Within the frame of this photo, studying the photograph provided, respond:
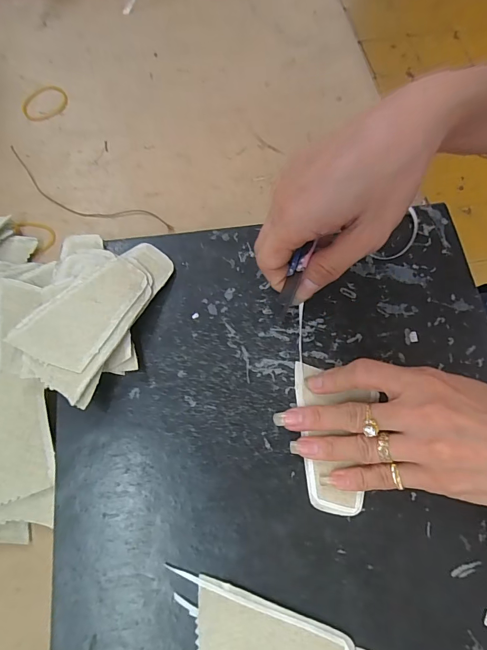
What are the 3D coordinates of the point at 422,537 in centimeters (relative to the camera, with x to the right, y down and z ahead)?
(10.8, 12.9, 23.0)

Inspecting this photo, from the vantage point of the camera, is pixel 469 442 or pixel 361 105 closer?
pixel 469 442

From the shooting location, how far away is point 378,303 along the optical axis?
0.279 metres

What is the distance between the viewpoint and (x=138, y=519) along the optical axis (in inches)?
8.91

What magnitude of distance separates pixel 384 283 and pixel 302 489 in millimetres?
158

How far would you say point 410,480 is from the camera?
21.8 centimetres

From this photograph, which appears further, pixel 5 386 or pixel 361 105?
pixel 361 105

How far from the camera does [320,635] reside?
20.6 centimetres

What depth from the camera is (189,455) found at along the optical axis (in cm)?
24.0

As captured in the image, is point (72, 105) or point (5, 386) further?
point (72, 105)

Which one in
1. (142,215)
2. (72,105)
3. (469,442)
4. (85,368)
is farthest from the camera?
(72,105)

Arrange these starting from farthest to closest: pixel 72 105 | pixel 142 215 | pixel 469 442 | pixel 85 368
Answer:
pixel 72 105 > pixel 142 215 > pixel 85 368 > pixel 469 442

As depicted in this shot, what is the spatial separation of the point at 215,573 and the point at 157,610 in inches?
1.45

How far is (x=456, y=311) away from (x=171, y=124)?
0.299 meters

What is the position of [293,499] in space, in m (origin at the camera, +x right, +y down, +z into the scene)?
(0.031, 0.108, 0.233)

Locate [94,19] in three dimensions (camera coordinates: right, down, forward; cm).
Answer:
(-16.1, -32.7, 40.4)

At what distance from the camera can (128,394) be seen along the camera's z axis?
25.0 centimetres

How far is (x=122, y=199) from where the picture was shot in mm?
327

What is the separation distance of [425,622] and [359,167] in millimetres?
254

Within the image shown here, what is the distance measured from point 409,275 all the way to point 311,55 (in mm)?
270

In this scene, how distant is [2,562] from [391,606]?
0.237 meters

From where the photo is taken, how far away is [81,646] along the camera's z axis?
0.668 feet

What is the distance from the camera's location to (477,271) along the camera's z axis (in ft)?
3.744
